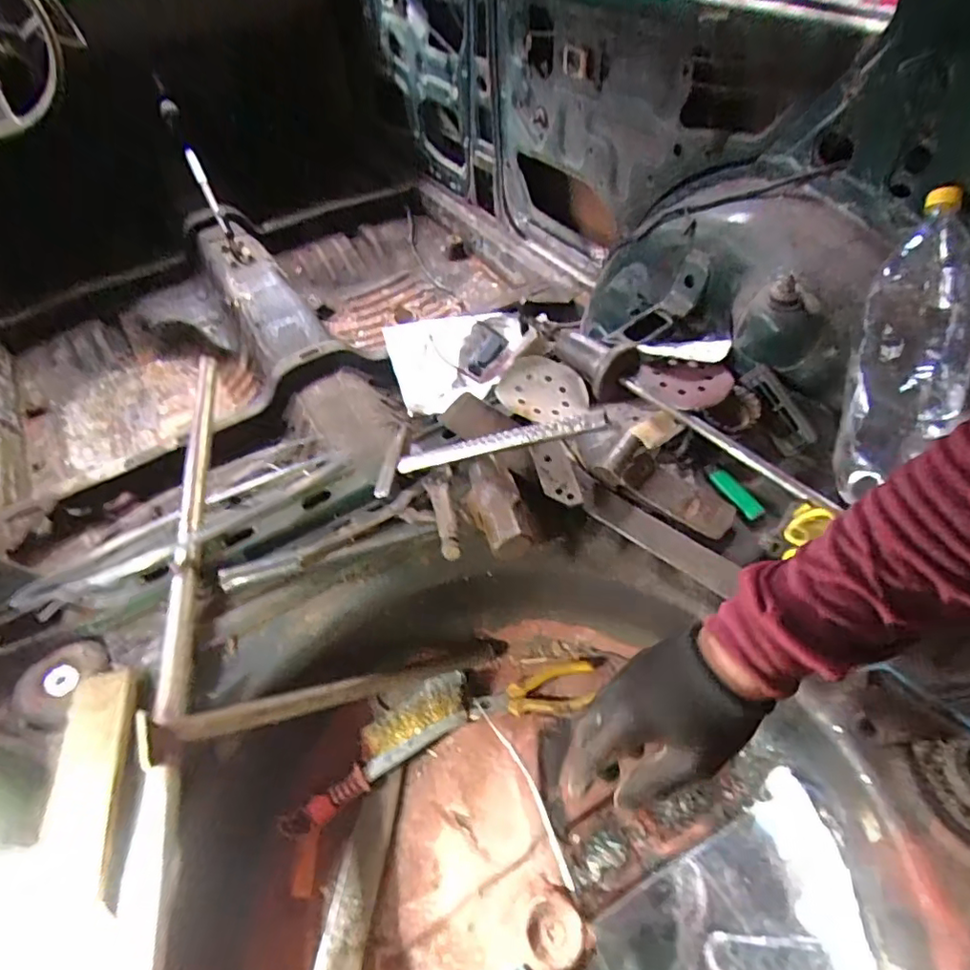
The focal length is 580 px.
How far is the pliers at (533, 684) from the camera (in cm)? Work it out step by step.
Edge pixels: (469, 715), (591, 694)
Actual size across the line of sight ≈ 14.4 cm
Size in the image = √((591 − 469)² + (715 − 694)²) = 124 px
Distance = focal length × actual size / size in the image = 580 × 14.4 / 124 = 67.4 cm
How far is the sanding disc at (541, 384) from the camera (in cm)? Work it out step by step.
Edge pixels: (494, 392), (588, 392)
Actual size across the line of sight ≈ 12.3 cm
Size in the image = 588 − 494 = 94 px
Distance = focal length × actual size / size in the image = 580 × 12.3 / 94 = 75.9 cm
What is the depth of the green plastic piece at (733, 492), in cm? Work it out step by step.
Edge pixels: (712, 469), (760, 518)
Actual size across the line of sight ≈ 7.9 cm
Size in the image = √((760 − 712)² + (518 − 469)²) = 69 px
Distance = focal length × actual size / size in the image = 580 × 7.9 / 69 = 66.4 cm
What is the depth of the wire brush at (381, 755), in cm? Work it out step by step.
Edge pixels: (280, 820), (467, 684)
Actual size across the line of sight ≈ 25.9 cm
Size in the image = √((467 − 280)² + (820 − 684)²) = 231 px
Distance = focal length × actual size / size in the image = 580 × 25.9 / 231 = 65.0 cm
